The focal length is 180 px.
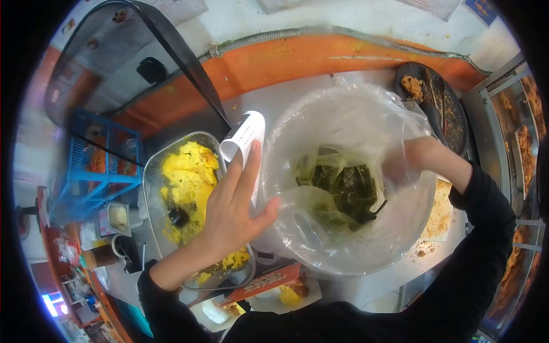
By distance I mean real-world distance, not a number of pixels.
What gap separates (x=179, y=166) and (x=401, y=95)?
2.154 feet

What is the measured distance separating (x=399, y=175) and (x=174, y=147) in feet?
1.558

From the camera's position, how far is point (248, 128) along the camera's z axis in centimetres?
15.8

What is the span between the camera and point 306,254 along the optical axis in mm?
205

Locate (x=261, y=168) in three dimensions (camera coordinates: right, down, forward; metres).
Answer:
(-0.027, -0.013, 0.213)

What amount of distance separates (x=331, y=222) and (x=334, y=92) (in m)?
0.237

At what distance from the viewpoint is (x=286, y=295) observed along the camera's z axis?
1.226 feet

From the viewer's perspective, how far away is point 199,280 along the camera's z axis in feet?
1.197

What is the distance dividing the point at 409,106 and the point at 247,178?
273 mm

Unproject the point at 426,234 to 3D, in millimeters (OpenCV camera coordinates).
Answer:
(431, 170, 379)

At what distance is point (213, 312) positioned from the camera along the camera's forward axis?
1.264ft

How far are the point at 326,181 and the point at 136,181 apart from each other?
0.596 metres

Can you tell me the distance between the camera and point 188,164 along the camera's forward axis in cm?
40.7

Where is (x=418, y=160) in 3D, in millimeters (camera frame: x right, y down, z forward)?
(154, -20, 157)

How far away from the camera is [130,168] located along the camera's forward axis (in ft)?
1.628

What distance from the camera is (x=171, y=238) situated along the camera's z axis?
0.418m

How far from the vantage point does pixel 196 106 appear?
0.477 metres

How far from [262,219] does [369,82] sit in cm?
51.9
